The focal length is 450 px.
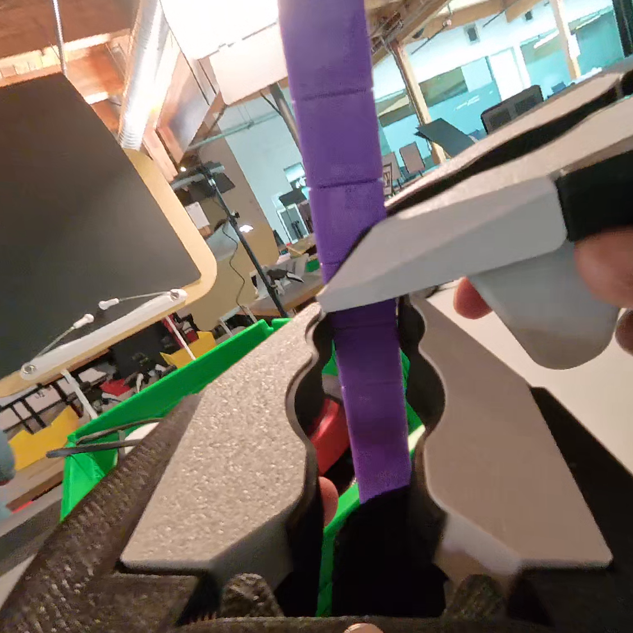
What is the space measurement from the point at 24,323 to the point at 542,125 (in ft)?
2.110

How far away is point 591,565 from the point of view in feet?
0.184

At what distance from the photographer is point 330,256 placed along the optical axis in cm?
12.3

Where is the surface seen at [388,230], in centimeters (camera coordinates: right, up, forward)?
(1.8, 2.1, 11.2)

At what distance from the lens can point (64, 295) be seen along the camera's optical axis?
24.53 inches

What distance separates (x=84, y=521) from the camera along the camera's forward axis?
7.2 centimetres

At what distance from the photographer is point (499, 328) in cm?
44.9

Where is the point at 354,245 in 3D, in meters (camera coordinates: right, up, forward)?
(0.011, 0.018, 0.120)

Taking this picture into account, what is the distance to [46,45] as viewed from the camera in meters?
4.057

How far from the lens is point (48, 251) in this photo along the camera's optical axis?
0.634 meters

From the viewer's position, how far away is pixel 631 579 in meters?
0.053

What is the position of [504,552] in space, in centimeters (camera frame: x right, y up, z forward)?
(2.7, -3.3, 5.9)

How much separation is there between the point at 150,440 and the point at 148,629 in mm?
35

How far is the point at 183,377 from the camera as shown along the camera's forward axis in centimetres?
46.4
